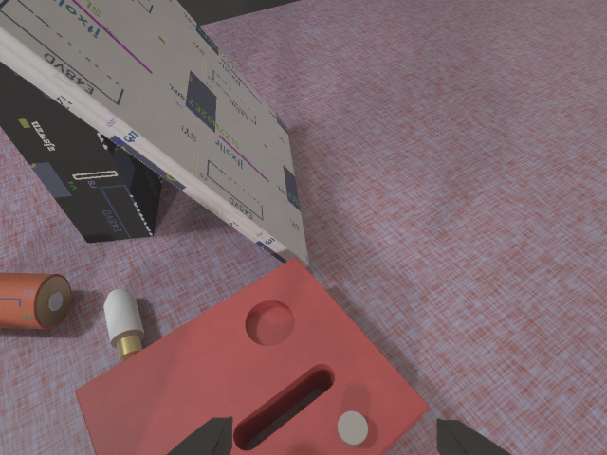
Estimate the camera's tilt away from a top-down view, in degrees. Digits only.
40
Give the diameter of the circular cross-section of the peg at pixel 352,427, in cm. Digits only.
1.3
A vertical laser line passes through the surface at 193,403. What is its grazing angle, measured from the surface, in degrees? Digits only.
90
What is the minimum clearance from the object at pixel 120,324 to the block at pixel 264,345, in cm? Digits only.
1.4
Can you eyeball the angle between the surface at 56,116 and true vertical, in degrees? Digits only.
0
